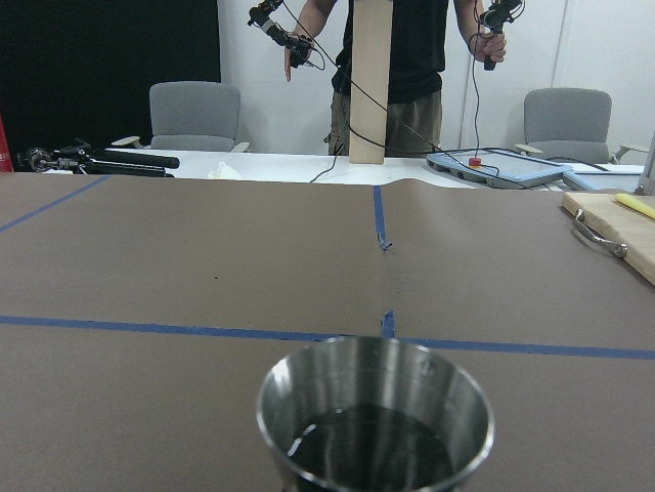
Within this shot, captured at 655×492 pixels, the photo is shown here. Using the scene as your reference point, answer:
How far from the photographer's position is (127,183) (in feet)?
2.23

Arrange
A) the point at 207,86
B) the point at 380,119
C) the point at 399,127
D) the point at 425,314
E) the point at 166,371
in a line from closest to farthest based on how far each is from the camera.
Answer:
the point at 166,371, the point at 425,314, the point at 380,119, the point at 399,127, the point at 207,86

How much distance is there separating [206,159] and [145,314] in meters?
1.00

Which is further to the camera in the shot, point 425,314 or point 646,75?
point 646,75

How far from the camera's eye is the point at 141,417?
10.11 inches

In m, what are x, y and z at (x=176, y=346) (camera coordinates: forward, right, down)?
(0.317, -0.101, 0.065)

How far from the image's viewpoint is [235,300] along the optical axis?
375mm

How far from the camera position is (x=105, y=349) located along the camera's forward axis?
313 millimetres

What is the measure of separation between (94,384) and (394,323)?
0.655 ft

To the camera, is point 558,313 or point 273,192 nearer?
point 558,313

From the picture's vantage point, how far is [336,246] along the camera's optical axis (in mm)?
479

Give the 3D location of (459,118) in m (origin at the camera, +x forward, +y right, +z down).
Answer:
(2.474, 0.680, -0.676)

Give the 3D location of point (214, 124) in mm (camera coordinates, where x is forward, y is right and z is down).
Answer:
(2260, -539, -589)

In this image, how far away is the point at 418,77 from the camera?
5.013ft

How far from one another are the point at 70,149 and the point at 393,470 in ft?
3.11

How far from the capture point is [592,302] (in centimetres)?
38.0

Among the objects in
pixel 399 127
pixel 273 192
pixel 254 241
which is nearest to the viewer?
pixel 254 241

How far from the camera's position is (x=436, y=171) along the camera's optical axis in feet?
3.97

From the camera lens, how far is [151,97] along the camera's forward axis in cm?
223.6

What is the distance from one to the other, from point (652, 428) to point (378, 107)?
1.07 meters

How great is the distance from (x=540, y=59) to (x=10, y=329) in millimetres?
2583

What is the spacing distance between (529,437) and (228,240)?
0.34 meters
